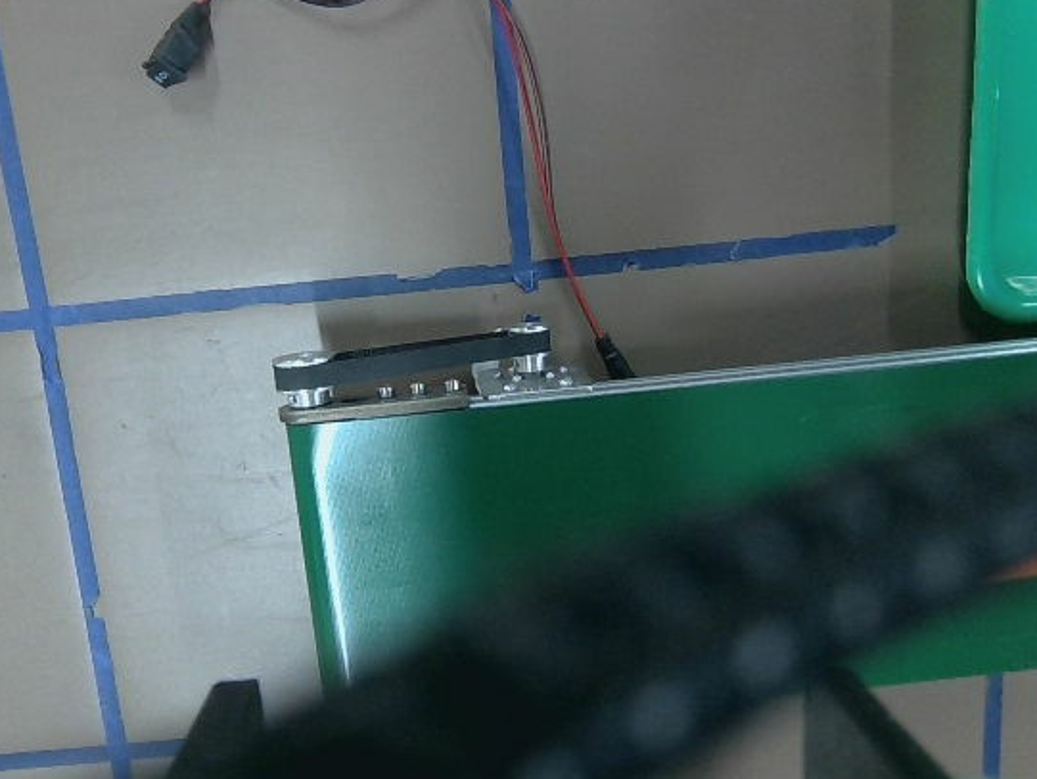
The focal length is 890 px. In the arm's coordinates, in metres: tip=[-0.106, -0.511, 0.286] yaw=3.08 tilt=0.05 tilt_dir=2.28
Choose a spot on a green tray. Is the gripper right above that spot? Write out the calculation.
Green tray: at (1014, 246)
Spot straight below the gripper: (472, 435)
Gap right in the picture ≈ 0.270 m
Gap up in the picture ≈ 0.075 m
Picture right, in the arm's axes = (cos(yaw), sin(yaw)) = (cos(3.08), sin(3.08)) = (-0.998, 0.062)
Picture up, in the arm's axes = (-sin(yaw), cos(yaw)) = (-0.062, -0.998)
Move = gap right × picture right + gap up × picture up = 0.270 × (-0.998, 0.062) + 0.075 × (-0.062, -0.998) = (-0.274, -0.058) m
Target = tip + move = (-0.106, -0.511) + (-0.274, -0.058) = (-0.380, -0.569) m
Distance to move = √((-0.274)² + (-0.058)²) = 0.280 m
Lined up (within 0.02 m)? 0.280 ≥ 0.02, so no
